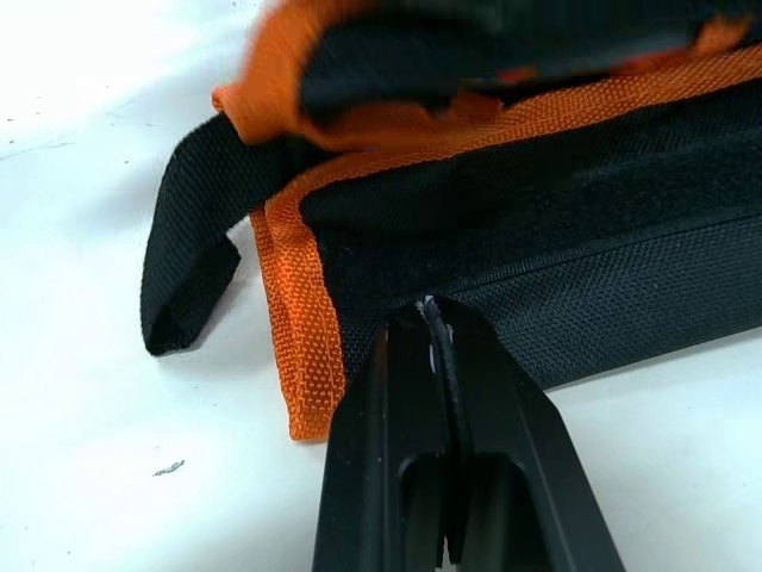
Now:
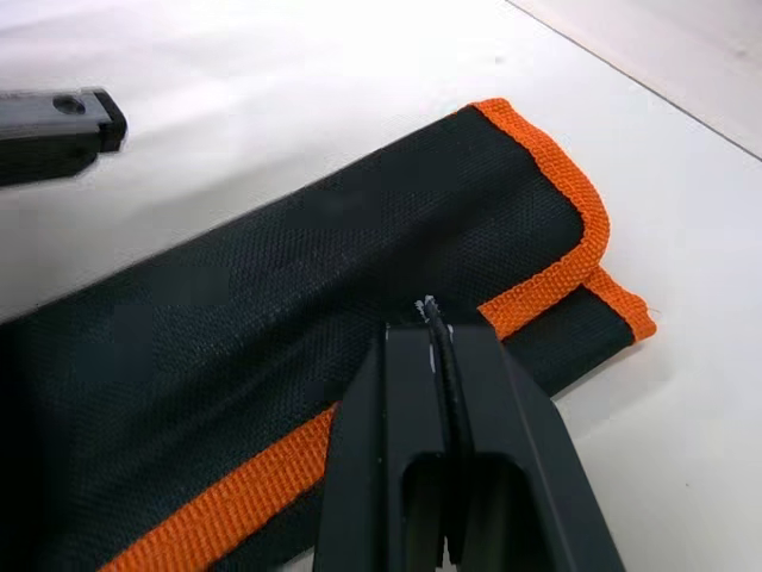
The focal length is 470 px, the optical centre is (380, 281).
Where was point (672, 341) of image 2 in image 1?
out of view
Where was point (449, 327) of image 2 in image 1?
on the gripper
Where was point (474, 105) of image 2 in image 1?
out of view
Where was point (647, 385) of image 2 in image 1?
out of view
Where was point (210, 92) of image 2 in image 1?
out of view
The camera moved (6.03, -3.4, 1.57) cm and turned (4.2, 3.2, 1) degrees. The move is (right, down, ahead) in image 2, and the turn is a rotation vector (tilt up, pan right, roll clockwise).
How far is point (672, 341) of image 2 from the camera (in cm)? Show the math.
In image 1: out of view, so can't triangulate
Estimated depth ~ 10.7 cm
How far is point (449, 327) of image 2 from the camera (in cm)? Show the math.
In image 1: it moves with the camera, so can't triangulate
Estimated depth ~ 7.7 cm
